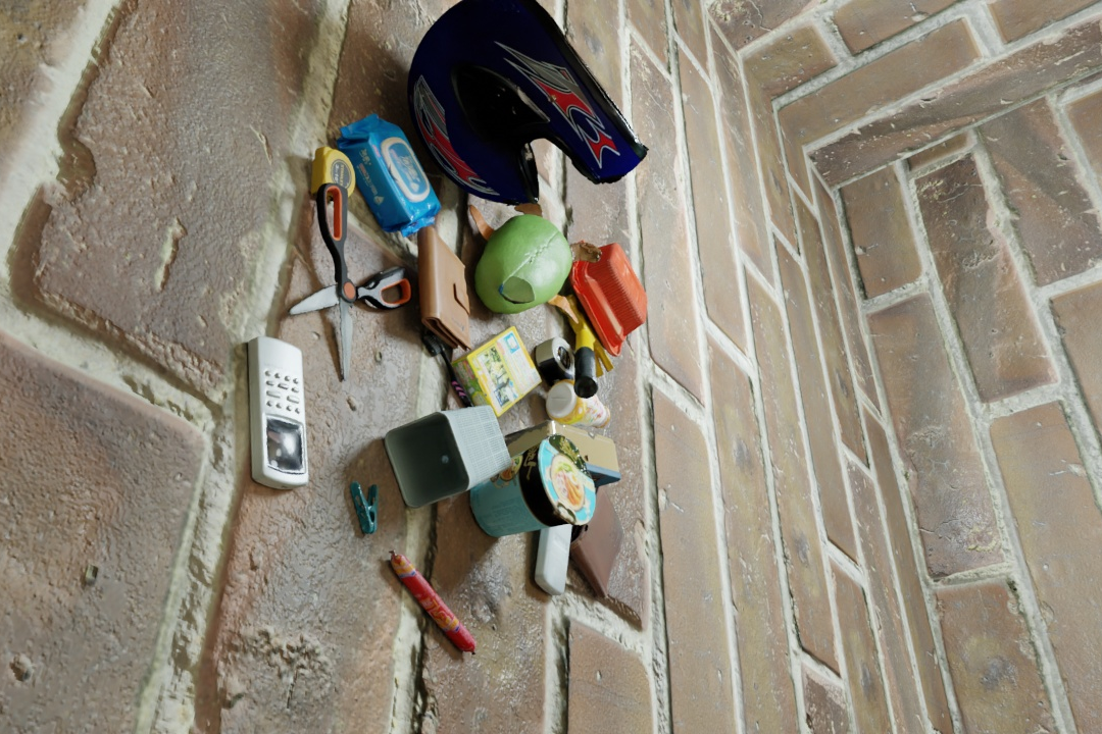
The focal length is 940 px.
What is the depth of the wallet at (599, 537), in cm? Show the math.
Edge pixels: (602, 489), (603, 597)
Real size across the line of sight ≈ 14.8 cm
Size in pixels = √((603 - 602)² + (597 - 489)²) = 108 px
Distance from the camera = focal length × real size / size in pixels = 940 × 14.8 / 108 = 128.8 cm
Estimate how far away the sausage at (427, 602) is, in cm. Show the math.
Edge pixels: (391, 553), (473, 652)
Real size across the line of sight ≈ 13.6 cm
Size in pixels = √((473 - 391)² + (652 - 553)²) = 129 px
Distance from the camera = focal length × real size / size in pixels = 940 × 13.6 / 129 = 99.1 cm
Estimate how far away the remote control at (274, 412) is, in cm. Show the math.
Edge pixels: (276, 339), (280, 489)
Real size across the line of sight ≈ 14.4 cm
Size in pixels = √((280 - 276)² + (489 - 339)²) = 150 px
Distance from the camera = focal length × real size / size in pixels = 940 × 14.4 / 150 = 90.2 cm
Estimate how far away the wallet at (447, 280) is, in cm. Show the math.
Edge pixels: (434, 226), (438, 337)
Real size across the line of sight ≈ 13.8 cm
Size in pixels = √((438 - 434)² + (337 - 226)²) = 111 px
Distance from the camera = focal length × real size / size in pixels = 940 × 13.8 / 111 = 116.9 cm
